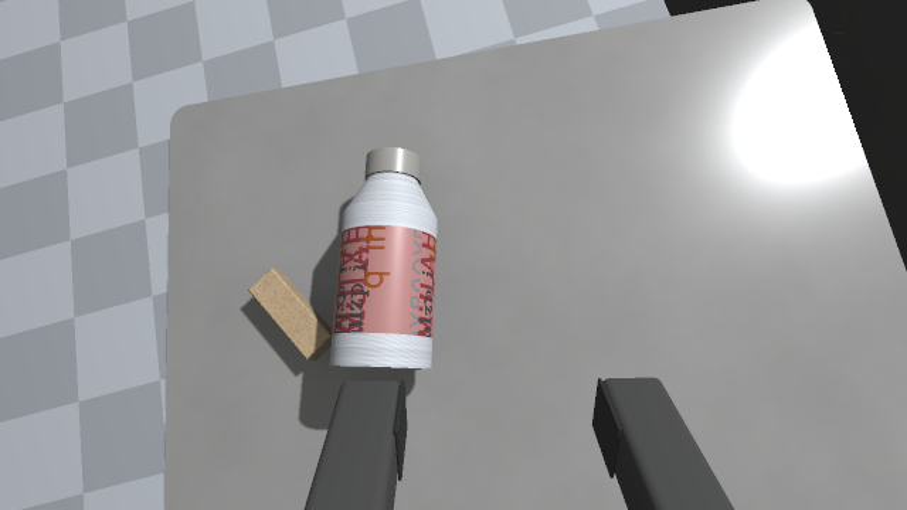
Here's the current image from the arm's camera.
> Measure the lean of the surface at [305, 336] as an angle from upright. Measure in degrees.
90
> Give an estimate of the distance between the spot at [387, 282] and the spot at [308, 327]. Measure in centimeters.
6
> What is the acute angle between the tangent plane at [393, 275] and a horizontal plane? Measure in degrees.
22
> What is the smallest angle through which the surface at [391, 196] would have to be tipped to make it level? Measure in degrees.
31
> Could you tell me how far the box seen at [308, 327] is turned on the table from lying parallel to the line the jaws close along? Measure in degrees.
47
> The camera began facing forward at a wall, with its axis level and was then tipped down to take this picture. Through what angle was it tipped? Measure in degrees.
75
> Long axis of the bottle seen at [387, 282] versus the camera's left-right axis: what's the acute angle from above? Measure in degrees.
88
